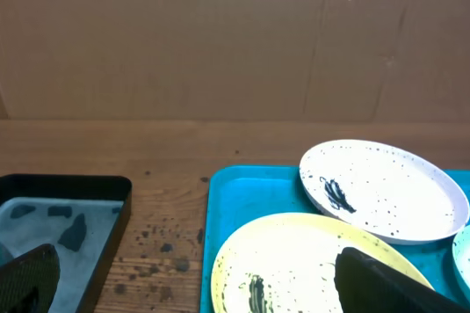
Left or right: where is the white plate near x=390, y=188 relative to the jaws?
right
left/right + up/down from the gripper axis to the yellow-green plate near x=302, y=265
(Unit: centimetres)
right: 10.4 centimetres, down: 14.4 centimetres
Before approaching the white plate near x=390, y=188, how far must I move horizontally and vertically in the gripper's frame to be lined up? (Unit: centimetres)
right: 25.1 centimetres, down: 12.4 centimetres
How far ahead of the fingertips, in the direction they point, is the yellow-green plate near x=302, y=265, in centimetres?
13.5 centimetres
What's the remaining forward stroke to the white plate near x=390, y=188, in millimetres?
243 millimetres
